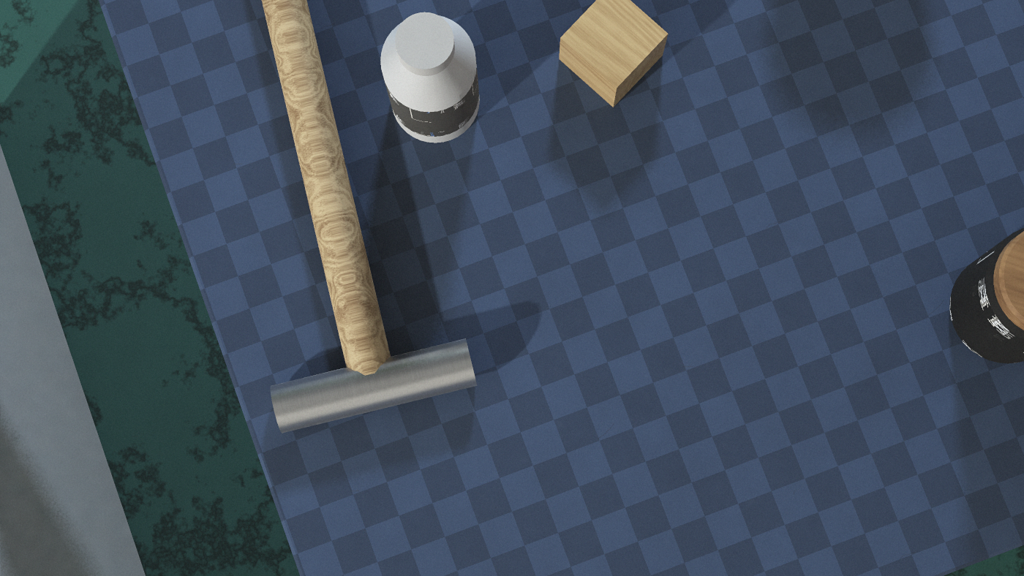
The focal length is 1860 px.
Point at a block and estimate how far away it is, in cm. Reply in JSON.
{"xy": [612, 47], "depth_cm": 102.3}
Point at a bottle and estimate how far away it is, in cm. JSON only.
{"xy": [431, 77], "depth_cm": 96.0}
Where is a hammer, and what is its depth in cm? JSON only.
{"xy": [343, 257], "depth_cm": 102.2}
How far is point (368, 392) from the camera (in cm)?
101.0
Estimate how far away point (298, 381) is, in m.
1.02
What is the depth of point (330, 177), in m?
1.03
